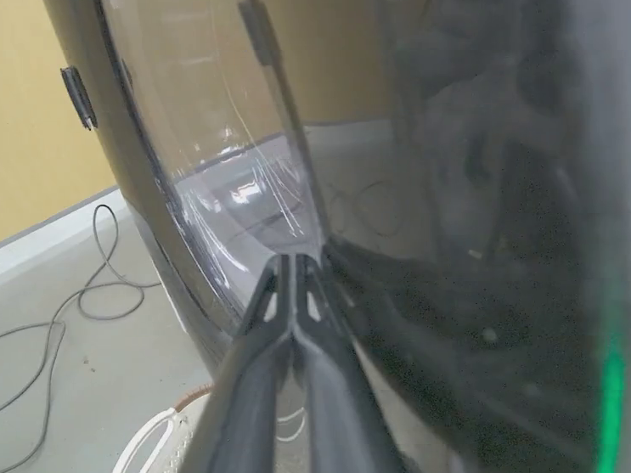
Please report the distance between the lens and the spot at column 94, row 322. 82.1 centimeters or so.
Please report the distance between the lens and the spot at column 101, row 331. 79.6 centimeters or so.
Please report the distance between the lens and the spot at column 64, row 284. 92.4 centimeters or so.
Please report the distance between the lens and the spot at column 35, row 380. 71.5 centimeters or so.
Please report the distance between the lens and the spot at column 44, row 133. 95.0 centimeters or so.
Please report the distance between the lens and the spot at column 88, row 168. 105.6 centimeters or so.
